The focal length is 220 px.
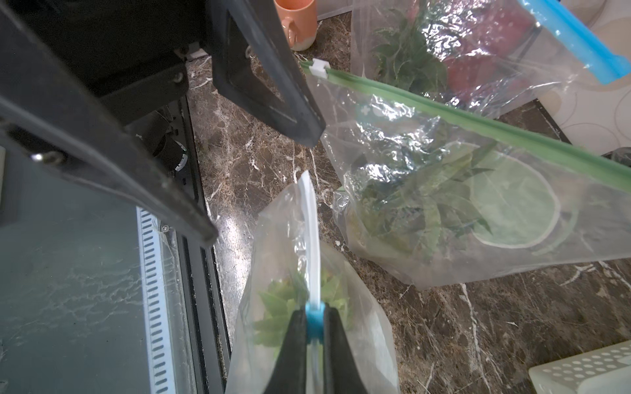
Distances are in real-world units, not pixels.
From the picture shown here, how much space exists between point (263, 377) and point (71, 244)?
45.6 cm

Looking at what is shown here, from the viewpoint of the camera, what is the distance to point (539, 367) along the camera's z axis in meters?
0.32

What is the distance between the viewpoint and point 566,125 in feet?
1.51

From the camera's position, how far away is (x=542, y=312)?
0.35 m

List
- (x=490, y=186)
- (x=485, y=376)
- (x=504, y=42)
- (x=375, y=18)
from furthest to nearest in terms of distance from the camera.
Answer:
(x=485, y=376)
(x=375, y=18)
(x=504, y=42)
(x=490, y=186)

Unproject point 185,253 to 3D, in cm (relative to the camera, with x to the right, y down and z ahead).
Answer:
(-23.5, 9.8, 40.3)

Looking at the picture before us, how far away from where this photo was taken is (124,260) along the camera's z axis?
401 millimetres

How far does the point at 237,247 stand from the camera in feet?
1.32

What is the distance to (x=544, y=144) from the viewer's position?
127mm

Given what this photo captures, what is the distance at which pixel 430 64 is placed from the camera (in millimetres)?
214

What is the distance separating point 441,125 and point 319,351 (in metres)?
0.14

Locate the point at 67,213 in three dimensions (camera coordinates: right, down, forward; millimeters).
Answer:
(-486, 32, 433)

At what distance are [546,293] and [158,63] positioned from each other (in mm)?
562

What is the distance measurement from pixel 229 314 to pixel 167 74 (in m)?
0.36

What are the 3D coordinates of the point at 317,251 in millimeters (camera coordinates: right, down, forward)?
(1, 18, 77)

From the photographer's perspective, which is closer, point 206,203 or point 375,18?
point 375,18

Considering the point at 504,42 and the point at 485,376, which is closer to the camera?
the point at 504,42

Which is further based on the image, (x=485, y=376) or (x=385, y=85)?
(x=485, y=376)

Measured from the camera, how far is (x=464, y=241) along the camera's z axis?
172mm

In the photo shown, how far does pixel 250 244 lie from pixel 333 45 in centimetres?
46.8

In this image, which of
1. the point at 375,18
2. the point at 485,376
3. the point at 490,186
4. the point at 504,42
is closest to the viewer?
the point at 490,186

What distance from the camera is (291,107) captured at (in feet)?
0.33

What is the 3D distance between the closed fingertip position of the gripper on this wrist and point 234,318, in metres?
0.34

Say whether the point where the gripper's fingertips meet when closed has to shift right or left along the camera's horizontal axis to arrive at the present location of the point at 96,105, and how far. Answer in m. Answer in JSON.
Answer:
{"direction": "left", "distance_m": 0.056}

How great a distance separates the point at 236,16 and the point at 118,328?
0.49 metres

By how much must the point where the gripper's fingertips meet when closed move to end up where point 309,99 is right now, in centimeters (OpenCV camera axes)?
(-0.3, -9.0, 0.1)

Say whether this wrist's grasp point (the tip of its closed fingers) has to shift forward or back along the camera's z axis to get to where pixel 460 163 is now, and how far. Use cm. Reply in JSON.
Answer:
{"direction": "forward", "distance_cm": 5.7}
